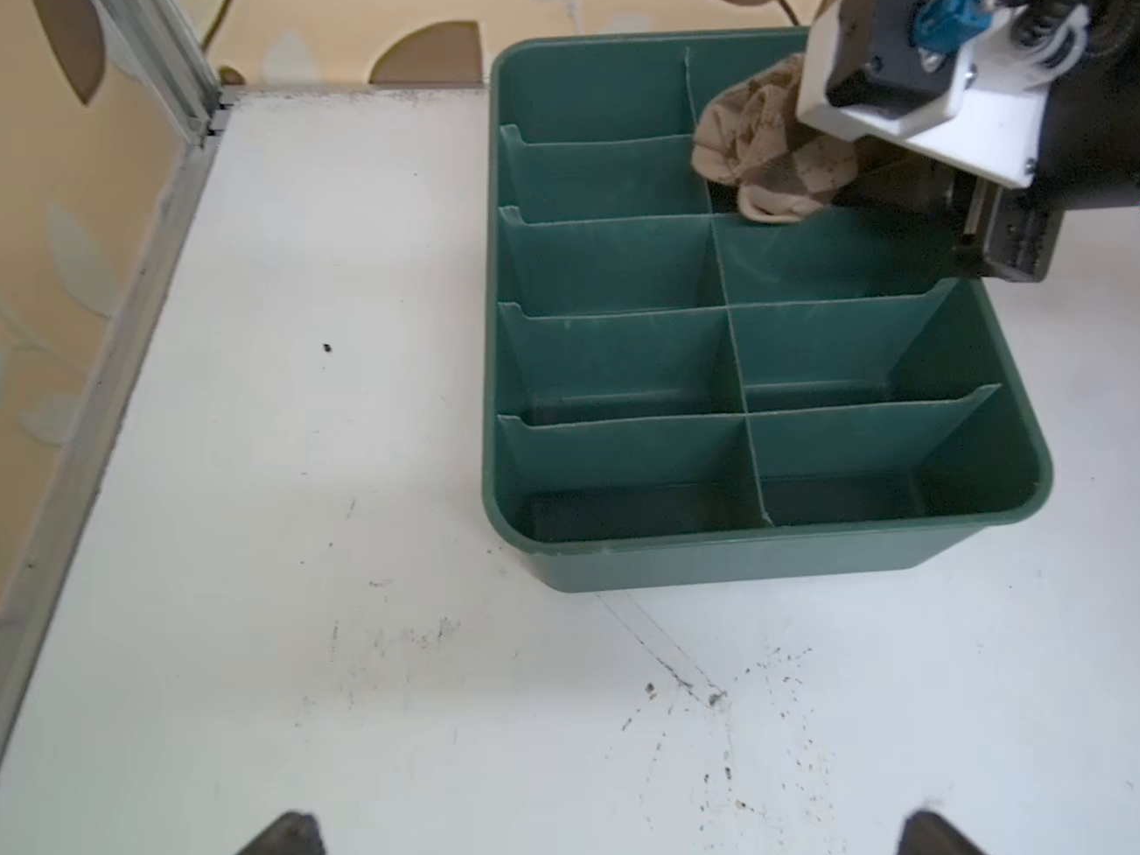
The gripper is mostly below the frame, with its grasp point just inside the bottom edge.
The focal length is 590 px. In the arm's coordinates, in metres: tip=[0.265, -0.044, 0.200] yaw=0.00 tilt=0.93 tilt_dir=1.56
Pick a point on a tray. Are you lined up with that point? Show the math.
Tray: pixel (773, 551)
Where the gripper would land if it went straight down: (598, 837)
Error right in the picture ≈ 0.075 m
Error up in the picture ≈ 0.103 m
Picture right, in the arm's axes = (cos(yaw), sin(yaw)) = (cos(0.00), sin(0.00)) = (1.000, 0.000)
Picture up, in the arm's axes = (-sin(yaw), cos(yaw)) = (0.000, 1.000)
Move = error right * picture right + error up * picture up = 0.075 * (1.000, 0.000) + 0.103 * (0.000, 1.000) = (0.075, 0.103) m
Target = tip + move = (0.265, -0.044) + (0.075, 0.103) = (0.340, 0.059) m
Distance to move = sqrt(0.075^2 + 0.103^2) = 0.127 m
Lined up (within 0.02 m)? 0.127 >= 0.02, so no
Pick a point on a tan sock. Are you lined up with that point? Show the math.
Tan sock: pixel (765, 162)
Where the gripper would land if it went straight down: (598, 837)
Error right in the picture ≈ 0.078 m
Error up in the picture ≈ 0.271 m
Picture right, in the arm's axes = (cos(yaw), sin(yaw)) = (cos(0.00), sin(0.00)) = (1.000, 0.000)
Picture up, in the arm's axes = (-sin(yaw), cos(yaw)) = (0.000, 1.000)
Move = error right * picture right + error up * picture up = 0.078 * (1.000, 0.000) + 0.271 * (0.000, 1.000) = (0.078, 0.271) m
Target = tip + move = (0.265, -0.044) + (0.078, 0.271) = (0.343, 0.227) m
Distance to move = sqrt(0.078^2 + 0.271^2) = 0.282 m
Lined up (within 0.02 m)? 0.282 >= 0.02, so no
